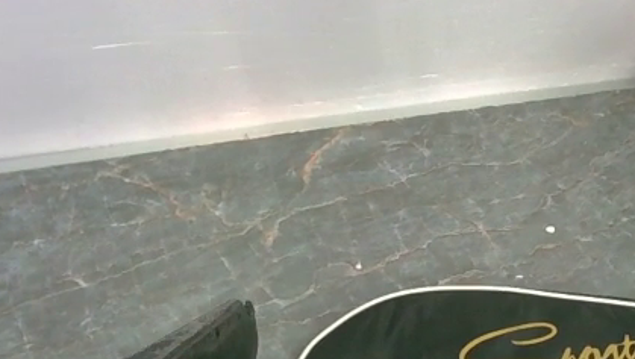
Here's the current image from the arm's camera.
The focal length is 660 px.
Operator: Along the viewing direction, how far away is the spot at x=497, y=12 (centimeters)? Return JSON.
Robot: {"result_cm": 57.0}
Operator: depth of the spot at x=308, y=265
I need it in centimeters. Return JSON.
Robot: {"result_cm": 50.3}
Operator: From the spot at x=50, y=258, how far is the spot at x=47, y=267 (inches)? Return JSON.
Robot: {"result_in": 0.3}
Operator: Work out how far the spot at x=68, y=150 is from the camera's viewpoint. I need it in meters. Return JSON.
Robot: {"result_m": 0.611}
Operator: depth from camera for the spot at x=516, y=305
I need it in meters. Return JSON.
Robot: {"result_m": 0.435}
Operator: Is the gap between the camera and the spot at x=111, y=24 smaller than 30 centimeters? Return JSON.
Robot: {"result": false}
